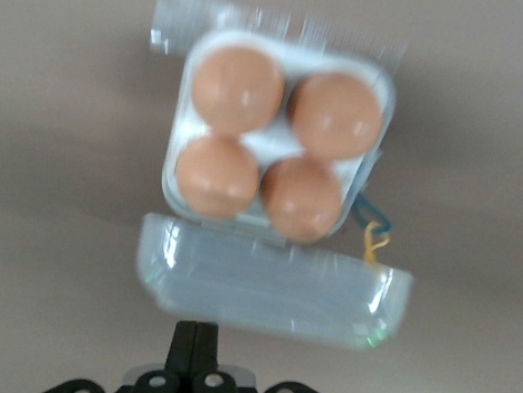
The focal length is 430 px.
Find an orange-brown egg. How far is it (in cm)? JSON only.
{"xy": [238, 89], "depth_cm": 20.6}
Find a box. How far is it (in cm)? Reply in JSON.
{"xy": [187, 105], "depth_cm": 22.7}
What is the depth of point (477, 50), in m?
0.232
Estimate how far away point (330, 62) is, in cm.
23.3
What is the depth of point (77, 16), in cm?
22.4
